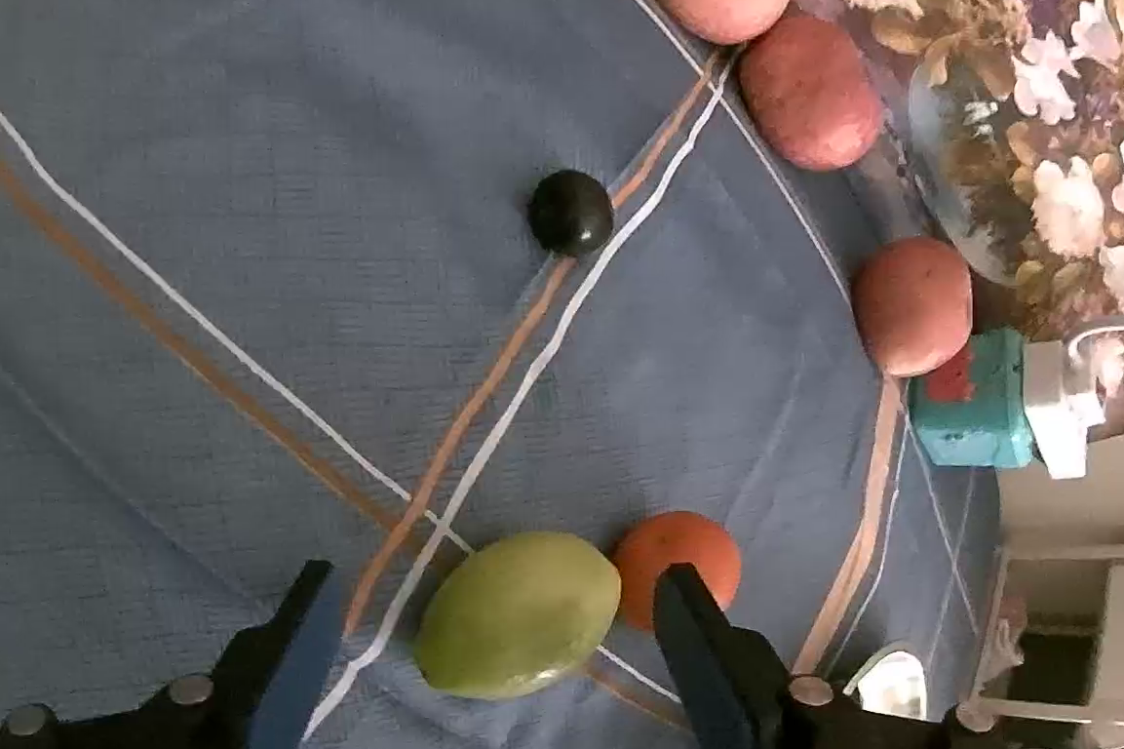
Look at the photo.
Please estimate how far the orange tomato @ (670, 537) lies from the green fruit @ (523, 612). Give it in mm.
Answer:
56
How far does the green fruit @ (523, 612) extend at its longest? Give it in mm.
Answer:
53
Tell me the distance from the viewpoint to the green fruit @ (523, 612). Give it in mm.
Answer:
131
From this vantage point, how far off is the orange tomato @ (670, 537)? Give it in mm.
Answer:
165
